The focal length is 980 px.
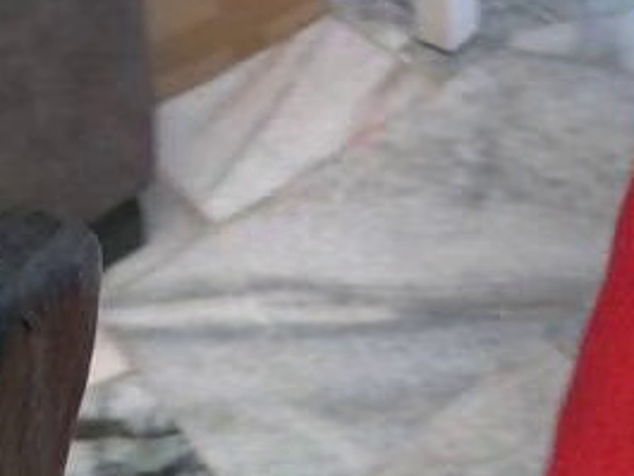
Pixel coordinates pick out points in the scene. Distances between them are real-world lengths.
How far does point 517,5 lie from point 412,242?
1.151ft

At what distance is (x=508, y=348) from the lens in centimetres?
78.6

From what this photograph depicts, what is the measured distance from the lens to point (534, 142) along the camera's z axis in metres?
0.922

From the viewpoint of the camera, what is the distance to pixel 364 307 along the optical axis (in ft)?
2.729

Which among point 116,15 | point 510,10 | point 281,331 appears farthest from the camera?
point 510,10

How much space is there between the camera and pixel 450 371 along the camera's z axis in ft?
2.563

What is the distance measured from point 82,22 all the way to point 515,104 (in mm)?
442

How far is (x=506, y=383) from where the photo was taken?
76.6cm

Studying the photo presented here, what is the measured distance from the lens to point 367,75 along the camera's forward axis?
1022mm

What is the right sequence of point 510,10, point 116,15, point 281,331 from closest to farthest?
point 116,15
point 281,331
point 510,10

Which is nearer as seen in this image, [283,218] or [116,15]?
[116,15]

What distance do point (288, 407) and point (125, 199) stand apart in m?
0.228

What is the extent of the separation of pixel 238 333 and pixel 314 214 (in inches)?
5.63

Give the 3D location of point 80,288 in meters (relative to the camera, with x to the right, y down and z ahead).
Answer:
(-0.023, 0.005, 0.093)

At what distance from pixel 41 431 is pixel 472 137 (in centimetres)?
88.1

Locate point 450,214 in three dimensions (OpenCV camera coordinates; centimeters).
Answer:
(12.1, -2.2, 88.2)

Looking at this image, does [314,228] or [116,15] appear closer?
[116,15]

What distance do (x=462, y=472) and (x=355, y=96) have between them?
42.9 cm

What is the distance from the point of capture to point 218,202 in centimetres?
93.3

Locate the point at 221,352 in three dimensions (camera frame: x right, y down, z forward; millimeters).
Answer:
(-81, 97, 824)

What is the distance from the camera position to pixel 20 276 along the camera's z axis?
8.0 centimetres

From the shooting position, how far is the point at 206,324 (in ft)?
2.770

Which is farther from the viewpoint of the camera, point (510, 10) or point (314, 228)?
point (510, 10)
